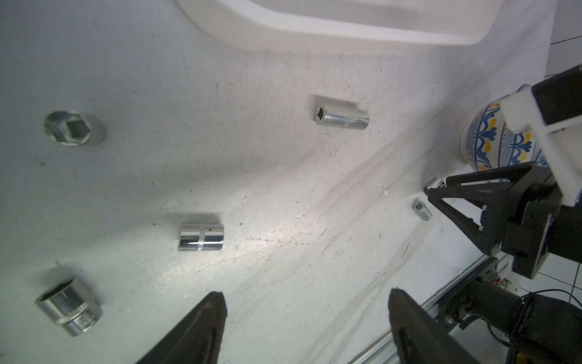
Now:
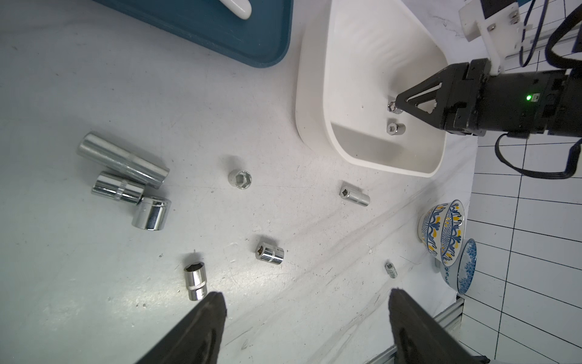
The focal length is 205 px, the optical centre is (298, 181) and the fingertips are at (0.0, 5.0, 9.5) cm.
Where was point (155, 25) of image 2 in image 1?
out of view
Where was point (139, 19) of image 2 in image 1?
out of view
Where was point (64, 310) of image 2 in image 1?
out of view
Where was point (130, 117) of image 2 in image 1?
out of view
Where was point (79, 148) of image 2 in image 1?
out of view
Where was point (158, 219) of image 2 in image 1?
out of view
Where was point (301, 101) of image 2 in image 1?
out of view
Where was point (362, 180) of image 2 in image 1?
[354, 87]
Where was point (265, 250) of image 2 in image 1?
[182, 237]
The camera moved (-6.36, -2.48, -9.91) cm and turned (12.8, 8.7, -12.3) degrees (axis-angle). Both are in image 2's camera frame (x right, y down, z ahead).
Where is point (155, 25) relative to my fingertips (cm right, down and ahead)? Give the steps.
Same point in image 1: out of view, so can't triangulate
Depth ≈ 14.0 cm
Right of the camera ≈ -9.9 cm
Down from the camera ≈ -10.1 cm
From the fingertips = (right, down, depth) - fingertips = (-9.9, -10.1, 14.0) - (0.0, 5.0, 9.5) = (-9.9, -15.1, 4.5) cm
Would closing now pinch that exact spot? no
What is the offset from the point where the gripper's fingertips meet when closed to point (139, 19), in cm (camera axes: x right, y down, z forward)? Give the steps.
Same point in image 1: out of view, so can't triangulate
Depth ≈ 13.7 cm
Right of the camera ≈ -10.7 cm
Down from the camera ≈ -10.2 cm
From the fingertips = (right, down, depth) - fingertips = (-10.7, -10.2, 13.7) - (0.0, 5.0, 9.5) = (-10.7, -15.2, 4.2) cm
Would closing now pinch that exact spot? no
